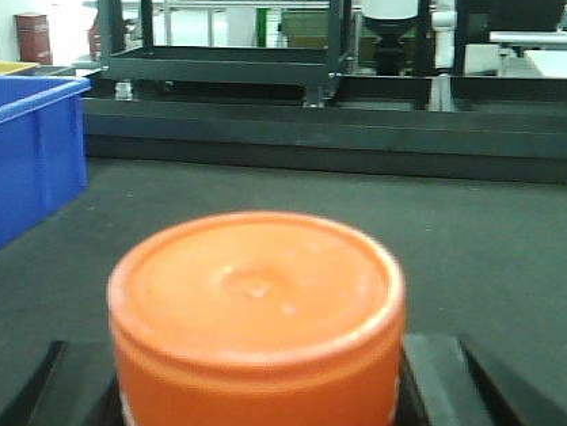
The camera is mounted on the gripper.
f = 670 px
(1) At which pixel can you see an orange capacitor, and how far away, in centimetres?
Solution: (261, 371), 8.4 cm
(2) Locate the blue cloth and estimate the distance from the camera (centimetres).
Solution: I can't find the blue cloth in this picture.
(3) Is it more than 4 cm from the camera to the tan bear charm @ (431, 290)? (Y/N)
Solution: I don't see a tan bear charm.
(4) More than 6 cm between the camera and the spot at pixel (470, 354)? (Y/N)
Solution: Y
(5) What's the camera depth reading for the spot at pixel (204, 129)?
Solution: It's roughly 113.3 cm from the lens.
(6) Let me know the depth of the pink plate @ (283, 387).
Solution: I can't spot any pink plate.
